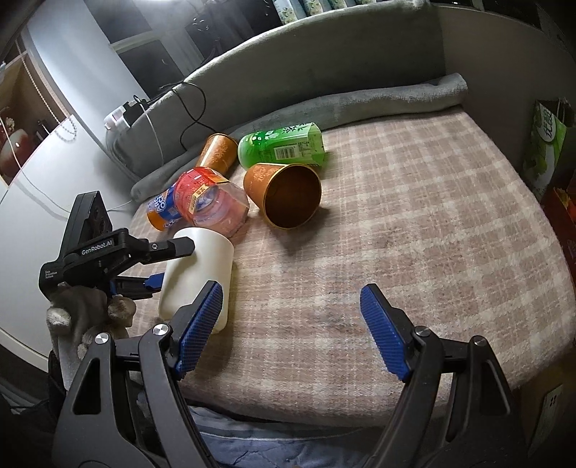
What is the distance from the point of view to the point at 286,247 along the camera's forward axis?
0.792 ft

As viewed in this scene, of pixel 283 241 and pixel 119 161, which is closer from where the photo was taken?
pixel 283 241

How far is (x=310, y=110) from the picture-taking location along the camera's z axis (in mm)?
337

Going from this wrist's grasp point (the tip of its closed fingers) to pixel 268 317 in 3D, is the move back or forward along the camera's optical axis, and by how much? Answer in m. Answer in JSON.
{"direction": "forward", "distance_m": 0.069}

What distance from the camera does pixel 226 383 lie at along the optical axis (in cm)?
16.9

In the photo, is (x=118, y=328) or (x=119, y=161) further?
(x=119, y=161)

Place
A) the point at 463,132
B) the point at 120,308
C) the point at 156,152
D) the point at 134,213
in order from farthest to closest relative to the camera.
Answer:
1. the point at 134,213
2. the point at 156,152
3. the point at 463,132
4. the point at 120,308

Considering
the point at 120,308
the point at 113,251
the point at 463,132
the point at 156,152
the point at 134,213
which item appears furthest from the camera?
the point at 134,213

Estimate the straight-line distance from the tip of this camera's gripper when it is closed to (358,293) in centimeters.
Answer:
7.7

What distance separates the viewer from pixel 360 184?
9.91 inches

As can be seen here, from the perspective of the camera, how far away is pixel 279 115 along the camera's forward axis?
360 millimetres

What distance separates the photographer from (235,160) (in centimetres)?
41.0

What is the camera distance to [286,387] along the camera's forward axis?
151mm

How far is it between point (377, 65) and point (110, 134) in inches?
29.20

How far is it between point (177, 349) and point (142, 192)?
601 millimetres

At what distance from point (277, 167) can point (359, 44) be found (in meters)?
0.271

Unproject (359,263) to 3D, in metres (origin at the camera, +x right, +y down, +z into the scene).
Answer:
(0.063, 0.033, 0.194)

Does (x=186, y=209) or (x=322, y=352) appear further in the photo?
(x=186, y=209)

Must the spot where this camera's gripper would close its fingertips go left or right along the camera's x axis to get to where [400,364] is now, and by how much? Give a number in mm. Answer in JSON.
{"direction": "right", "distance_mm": 39}

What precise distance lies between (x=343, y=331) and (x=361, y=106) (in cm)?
31.6

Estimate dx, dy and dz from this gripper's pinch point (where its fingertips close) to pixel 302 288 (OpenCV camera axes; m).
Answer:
(0.011, 0.021, 0.074)

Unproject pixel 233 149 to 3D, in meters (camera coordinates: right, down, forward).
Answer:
(-0.103, -0.145, 0.384)

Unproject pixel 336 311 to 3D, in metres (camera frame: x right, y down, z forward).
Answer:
(0.039, 0.071, 0.176)

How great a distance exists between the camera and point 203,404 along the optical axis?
0.165 metres

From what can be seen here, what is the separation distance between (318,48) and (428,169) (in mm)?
260

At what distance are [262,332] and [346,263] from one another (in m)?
0.101

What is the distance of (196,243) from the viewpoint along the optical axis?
0.204 m
